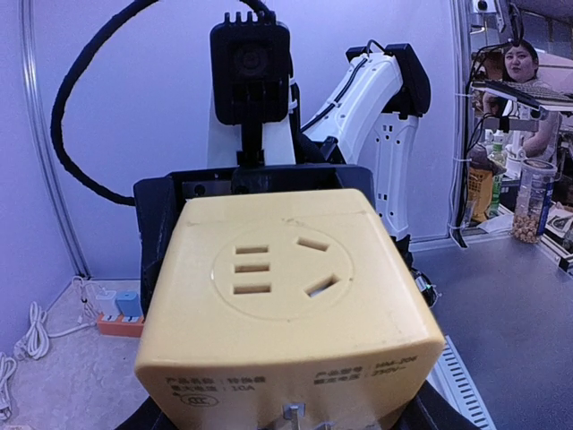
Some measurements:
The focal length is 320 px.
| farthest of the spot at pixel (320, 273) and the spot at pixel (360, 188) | spot at pixel (360, 188) |
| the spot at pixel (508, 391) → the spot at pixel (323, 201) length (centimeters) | 47 |
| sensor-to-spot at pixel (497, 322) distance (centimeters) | 46 |
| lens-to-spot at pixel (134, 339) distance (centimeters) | 51 |
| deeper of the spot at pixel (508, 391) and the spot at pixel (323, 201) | spot at pixel (508, 391) |
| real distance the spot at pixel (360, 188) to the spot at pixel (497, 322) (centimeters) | 50 |
